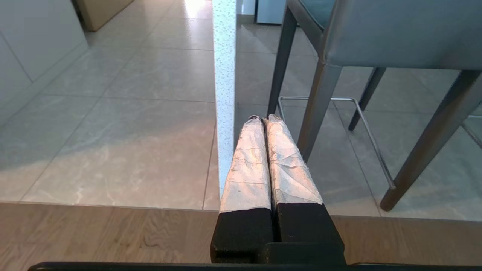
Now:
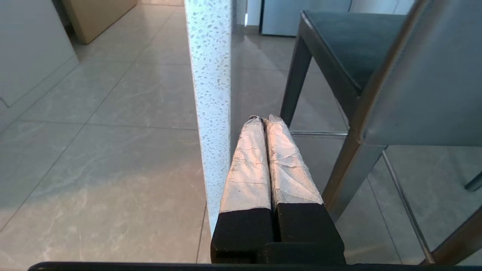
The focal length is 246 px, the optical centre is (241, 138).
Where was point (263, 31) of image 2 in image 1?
[258, 20]
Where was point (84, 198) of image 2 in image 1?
[105, 153]
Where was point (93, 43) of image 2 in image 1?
[100, 30]
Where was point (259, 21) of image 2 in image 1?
[254, 11]
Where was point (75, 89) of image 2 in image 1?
[88, 69]
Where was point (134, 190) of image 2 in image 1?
[148, 147]
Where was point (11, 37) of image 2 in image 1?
[34, 20]
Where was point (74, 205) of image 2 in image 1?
[97, 158]
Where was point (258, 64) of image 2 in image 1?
[254, 48]
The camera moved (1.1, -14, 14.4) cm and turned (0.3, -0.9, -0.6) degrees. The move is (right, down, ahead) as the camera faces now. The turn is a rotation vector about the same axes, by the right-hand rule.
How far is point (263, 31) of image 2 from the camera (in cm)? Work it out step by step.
In image 1: (258, 20)
Lens distortion: small
With the camera's turn undone = (258, 20) rotated by (-0.3, 0.9, 0.6) degrees = (263, 22)
Shift in y = 22 - 31 = -9 px, too small to triangulate
Depth by eye ≈ 182.6 cm
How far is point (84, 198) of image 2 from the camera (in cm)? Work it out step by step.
In image 1: (105, 153)
Lens distortion: small
With the camera's turn undone = (105, 153) rotated by (-0.3, 0.9, 0.6) degrees = (110, 153)
Shift in y = 153 - 198 = -45 px
Pixels from centre = 153 - 138 = 15 px
Depth = (focal length · move down - pixels from centre · move ahead) / shift = (246 · (-14) - 15 · 14.4) / (-45) = (-3444 - 216) / (-45) = -3660 / (-45) = 81.3 cm
